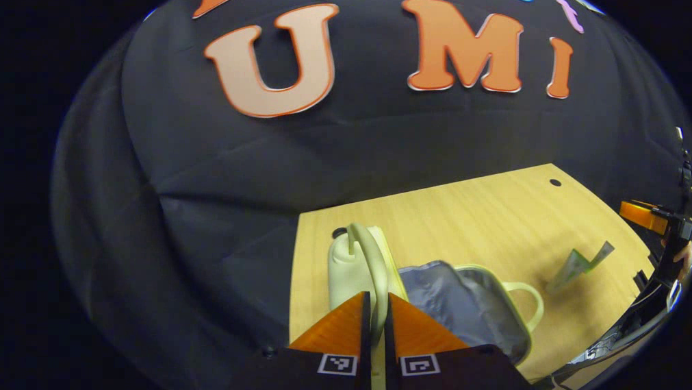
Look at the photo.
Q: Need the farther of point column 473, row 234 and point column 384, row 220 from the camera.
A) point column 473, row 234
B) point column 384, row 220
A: B
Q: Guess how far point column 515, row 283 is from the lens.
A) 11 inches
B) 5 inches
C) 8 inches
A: A
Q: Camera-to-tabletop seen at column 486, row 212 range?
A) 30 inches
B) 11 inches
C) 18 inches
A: C
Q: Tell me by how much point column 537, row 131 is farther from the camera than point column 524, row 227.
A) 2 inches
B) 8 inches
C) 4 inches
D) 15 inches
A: C
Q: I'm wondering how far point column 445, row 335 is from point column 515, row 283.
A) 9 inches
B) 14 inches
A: B
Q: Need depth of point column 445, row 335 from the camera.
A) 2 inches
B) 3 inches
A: B
